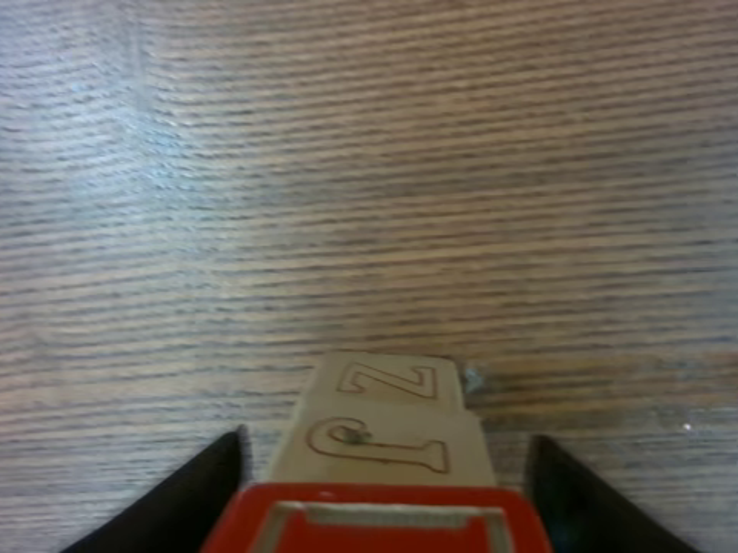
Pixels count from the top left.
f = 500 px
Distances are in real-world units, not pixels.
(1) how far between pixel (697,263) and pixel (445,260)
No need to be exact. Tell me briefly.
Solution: The distance is about 2 in.
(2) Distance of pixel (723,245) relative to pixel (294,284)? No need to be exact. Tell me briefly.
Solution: Best guess: 4 in.
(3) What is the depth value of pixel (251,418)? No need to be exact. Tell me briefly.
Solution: About 5 in.
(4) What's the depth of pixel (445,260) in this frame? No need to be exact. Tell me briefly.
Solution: 4 in from the camera.
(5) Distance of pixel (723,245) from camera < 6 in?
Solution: Yes
